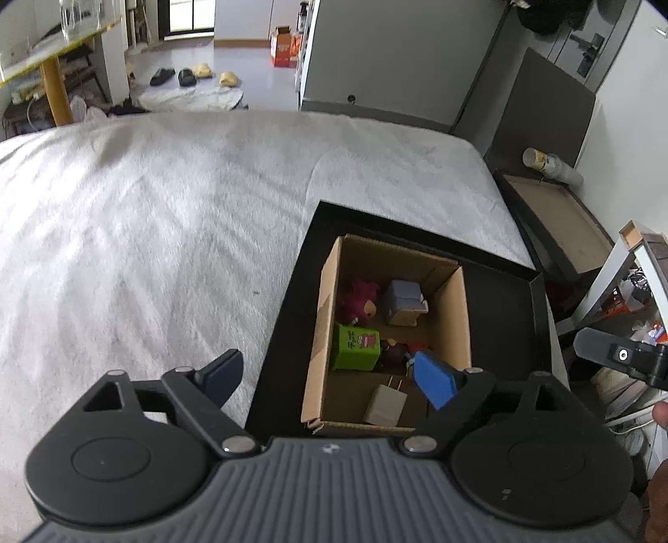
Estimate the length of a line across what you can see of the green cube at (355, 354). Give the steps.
Actual span ≈ 4.7 cm
Endpoints: (354, 370), (358, 327)
Span in pixels = √((358 - 354)² + (370 - 327)²) = 43 px
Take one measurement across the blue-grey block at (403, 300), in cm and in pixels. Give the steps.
Actual span ≈ 5.4 cm
Endpoints: (403, 280), (403, 326)
Span in pixels = 326 - 280 = 46 px
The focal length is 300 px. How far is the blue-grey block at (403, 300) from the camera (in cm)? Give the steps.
Distance = focal length × actual span / span in pixels = 300 × 5.4 / 46 = 35.2 cm
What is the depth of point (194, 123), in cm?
50.8
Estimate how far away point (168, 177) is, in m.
0.41
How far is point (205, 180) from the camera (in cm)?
42.4
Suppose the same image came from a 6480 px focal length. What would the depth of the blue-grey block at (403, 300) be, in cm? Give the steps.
Distance = focal length × actual span / span in pixels = 6480 × 5.4 / 46 = 760.7 cm
